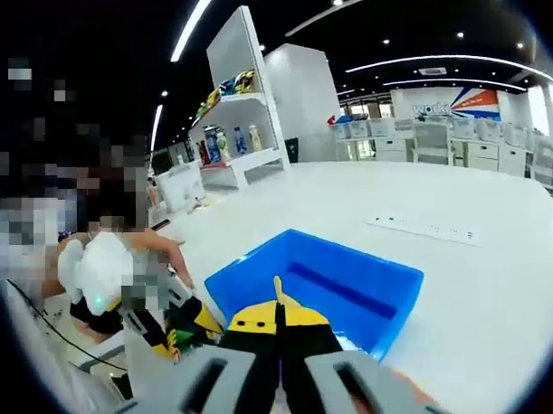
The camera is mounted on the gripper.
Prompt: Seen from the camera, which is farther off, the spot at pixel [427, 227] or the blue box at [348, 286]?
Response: The spot at pixel [427, 227].

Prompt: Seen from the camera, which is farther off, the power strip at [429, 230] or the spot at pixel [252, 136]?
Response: The spot at pixel [252, 136].

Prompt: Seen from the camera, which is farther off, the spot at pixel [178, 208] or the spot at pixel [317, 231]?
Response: The spot at pixel [178, 208].

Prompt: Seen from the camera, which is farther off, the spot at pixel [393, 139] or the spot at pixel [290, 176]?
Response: The spot at pixel [393, 139].

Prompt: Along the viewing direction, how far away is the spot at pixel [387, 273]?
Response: Approximately 0.18 metres.

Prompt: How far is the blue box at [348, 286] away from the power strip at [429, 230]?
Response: Approximately 0.23 metres.

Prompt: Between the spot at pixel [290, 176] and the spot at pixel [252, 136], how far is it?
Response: Approximately 0.39 metres.

